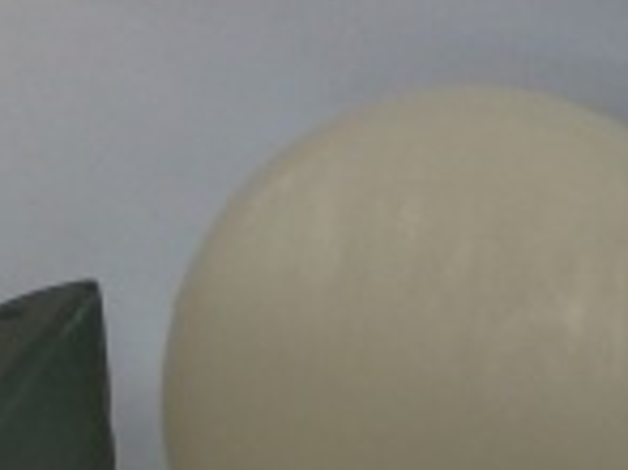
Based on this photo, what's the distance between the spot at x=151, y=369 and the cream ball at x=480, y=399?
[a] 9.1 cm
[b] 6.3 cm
[b]
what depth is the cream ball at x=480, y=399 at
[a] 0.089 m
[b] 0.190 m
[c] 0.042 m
[a]
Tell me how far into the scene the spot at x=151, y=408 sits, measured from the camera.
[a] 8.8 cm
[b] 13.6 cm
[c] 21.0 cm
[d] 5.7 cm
[b]
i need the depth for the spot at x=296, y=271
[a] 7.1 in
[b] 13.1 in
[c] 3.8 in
[c]
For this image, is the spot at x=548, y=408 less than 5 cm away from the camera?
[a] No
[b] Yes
[a]
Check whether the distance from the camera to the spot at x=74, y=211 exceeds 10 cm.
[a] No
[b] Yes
[b]
